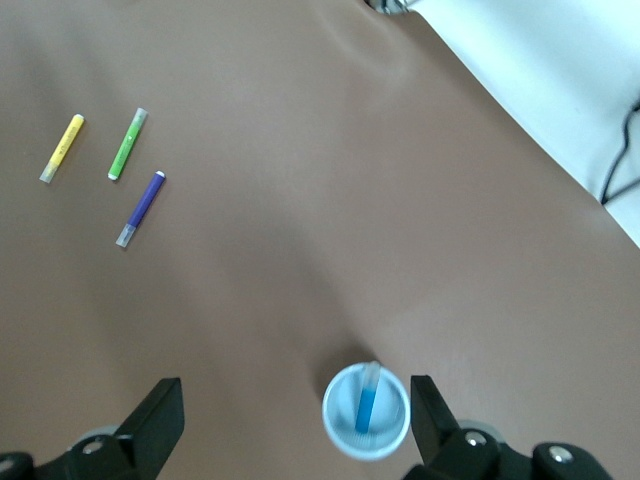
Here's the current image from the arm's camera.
how far away is the point at (442, 181) from the point at (96, 413)
(Unit: centimeters) Answer in JSON.

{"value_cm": 58.7}

How far does the point at (442, 181) lie from the point of view of this shot? (Unit: centimeters) Answer in JSON.

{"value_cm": 54.4}

Estimate the camera's range to the point at (62, 133). (Unit: centimeters) Answer in JSON.

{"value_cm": 68.6}

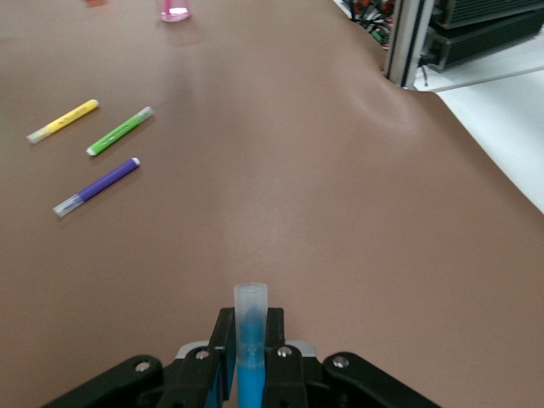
how far away is the point at (479, 19) from the point at (526, 267)
(Unit: centimeters) Answer in JSON.

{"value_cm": 46.7}

How far does the point at (507, 362) lie from the point of view of this shot? (Unit: centimeters) Answer in JSON.

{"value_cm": 29.6}

Estimate the camera's range to the point at (291, 51). (Unit: centimeters) Answer in JSON.

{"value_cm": 69.8}

